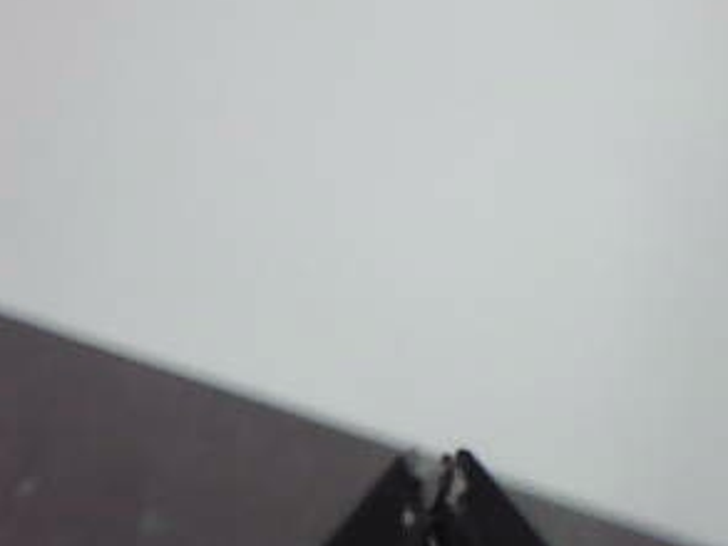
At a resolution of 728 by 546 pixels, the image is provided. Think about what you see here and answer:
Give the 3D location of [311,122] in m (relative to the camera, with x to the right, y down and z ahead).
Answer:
(-0.033, -0.097, 0.723)

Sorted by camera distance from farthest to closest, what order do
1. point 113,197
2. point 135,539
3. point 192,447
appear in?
point 113,197
point 192,447
point 135,539

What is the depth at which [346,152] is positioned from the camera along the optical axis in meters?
0.732

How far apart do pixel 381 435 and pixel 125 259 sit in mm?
220

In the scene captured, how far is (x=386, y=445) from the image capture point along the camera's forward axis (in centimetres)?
80.3

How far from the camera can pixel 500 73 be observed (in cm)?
72.8

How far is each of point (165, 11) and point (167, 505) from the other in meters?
0.294

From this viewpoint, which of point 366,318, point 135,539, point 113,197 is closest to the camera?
point 135,539

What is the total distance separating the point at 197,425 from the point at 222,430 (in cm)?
1.6

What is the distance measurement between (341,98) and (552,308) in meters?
0.213

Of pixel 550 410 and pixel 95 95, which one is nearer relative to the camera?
pixel 95 95

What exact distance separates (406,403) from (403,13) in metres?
0.274

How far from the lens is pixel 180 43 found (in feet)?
2.290

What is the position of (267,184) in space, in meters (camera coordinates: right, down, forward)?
(-0.063, -0.057, 0.733)

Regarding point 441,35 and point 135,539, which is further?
point 441,35

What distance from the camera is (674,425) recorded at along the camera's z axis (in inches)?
32.99

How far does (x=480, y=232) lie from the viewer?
76.2 cm

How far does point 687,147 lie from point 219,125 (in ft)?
1.037

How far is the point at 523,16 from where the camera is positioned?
2.355 feet

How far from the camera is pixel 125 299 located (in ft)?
2.469

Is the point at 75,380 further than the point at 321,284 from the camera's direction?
No

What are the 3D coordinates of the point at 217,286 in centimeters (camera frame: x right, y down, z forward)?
(-9.7, 0.9, 75.6)

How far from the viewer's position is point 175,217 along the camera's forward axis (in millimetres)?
735
